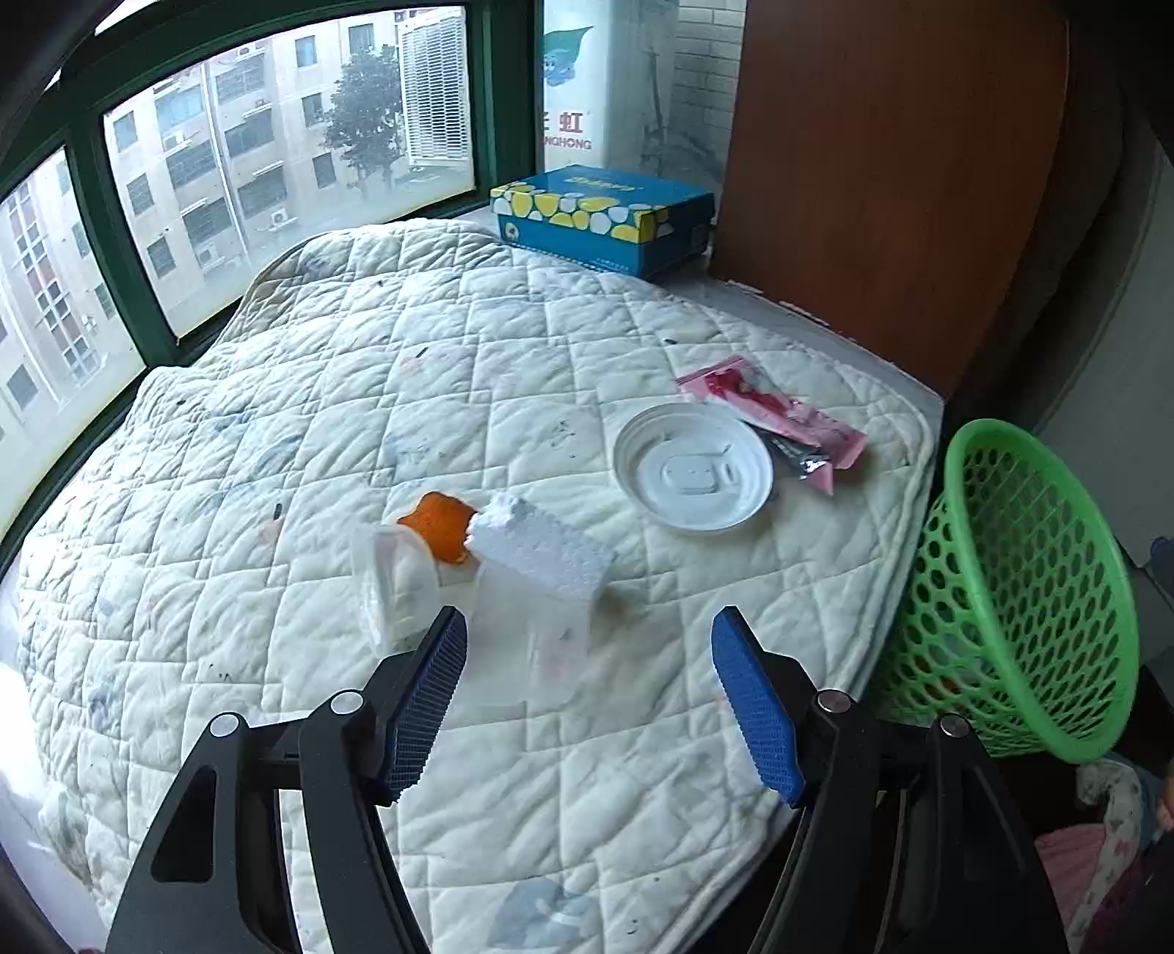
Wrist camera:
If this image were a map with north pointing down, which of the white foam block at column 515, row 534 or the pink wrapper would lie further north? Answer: the white foam block
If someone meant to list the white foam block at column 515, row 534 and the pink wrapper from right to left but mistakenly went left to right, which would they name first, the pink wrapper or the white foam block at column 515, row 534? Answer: the white foam block
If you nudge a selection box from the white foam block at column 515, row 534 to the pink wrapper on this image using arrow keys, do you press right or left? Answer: right
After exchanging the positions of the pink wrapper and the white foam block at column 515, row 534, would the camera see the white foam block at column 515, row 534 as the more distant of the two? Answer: yes
